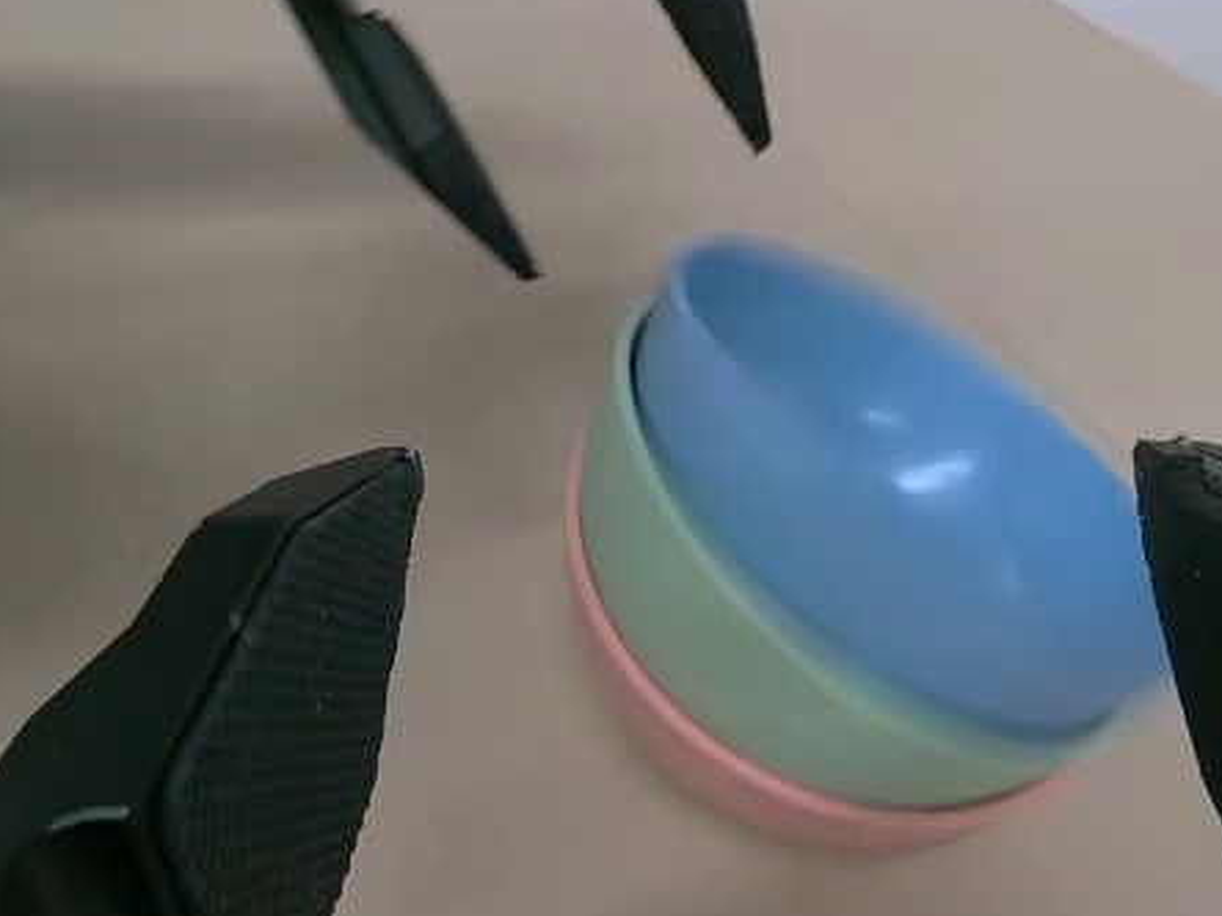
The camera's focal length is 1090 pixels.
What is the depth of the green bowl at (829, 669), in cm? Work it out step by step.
Real size ≈ 10.3 cm
Edge pixels: (588, 446), (972, 802)
Size in the image = √((972 − 588)² + (802 − 446)²) = 524 px
Distance from the camera = focal length × real size / size in the image = 1090 × 10.3 / 524 = 21.4 cm
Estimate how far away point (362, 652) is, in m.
0.085
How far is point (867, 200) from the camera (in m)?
0.469
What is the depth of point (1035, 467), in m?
0.238
